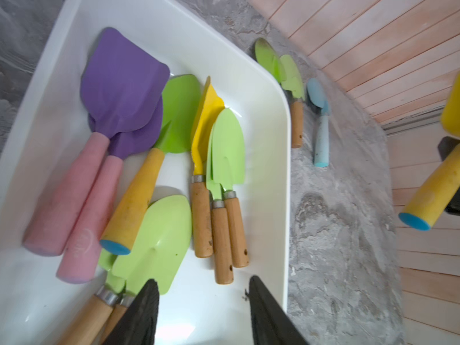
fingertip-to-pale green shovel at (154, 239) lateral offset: 4.9 centimeters to the left
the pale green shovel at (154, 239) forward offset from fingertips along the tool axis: 8.2 centimeters
